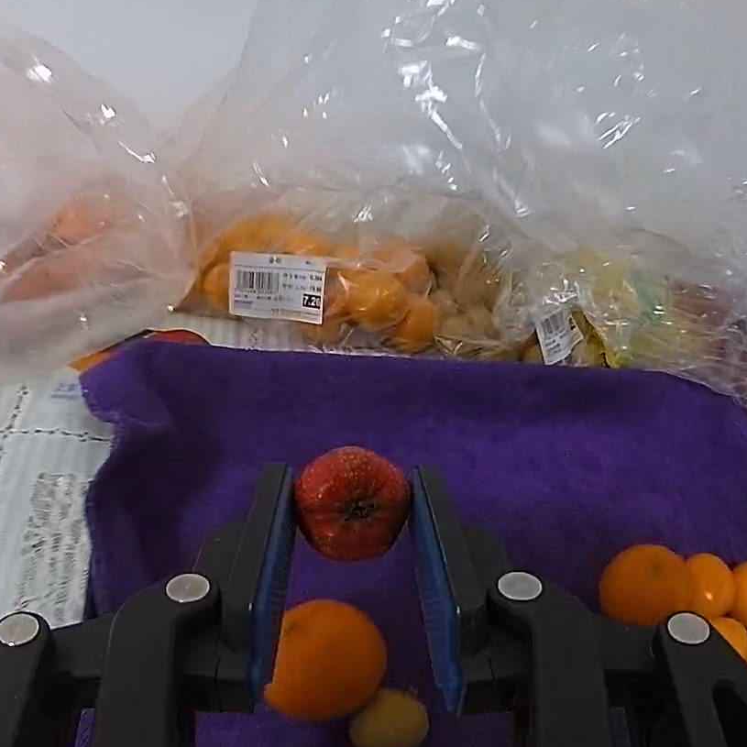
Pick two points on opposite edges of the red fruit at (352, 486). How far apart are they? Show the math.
True size ≈ 2.4 cm
Edge pixels: (352, 445), (352, 562)
Size in pixels = 562 − 445 = 117 px
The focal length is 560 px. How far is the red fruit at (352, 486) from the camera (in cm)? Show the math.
Distance from the camera = focal length × true size ÷ size in pixels = 560 × 2.4 ÷ 117 = 11.5 cm
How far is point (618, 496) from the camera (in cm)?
26.3
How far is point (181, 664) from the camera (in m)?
0.06
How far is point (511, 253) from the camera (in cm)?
28.5
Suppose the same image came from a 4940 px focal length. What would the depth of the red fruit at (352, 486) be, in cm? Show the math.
Distance from the camera = focal length × true size ÷ size in pixels = 4940 × 2.4 ÷ 117 = 101.3 cm
